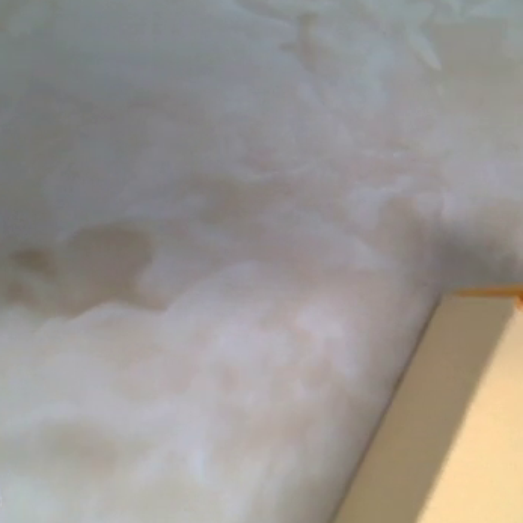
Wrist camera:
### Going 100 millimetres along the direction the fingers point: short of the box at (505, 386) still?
no

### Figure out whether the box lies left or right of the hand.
right

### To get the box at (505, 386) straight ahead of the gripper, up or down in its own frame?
down

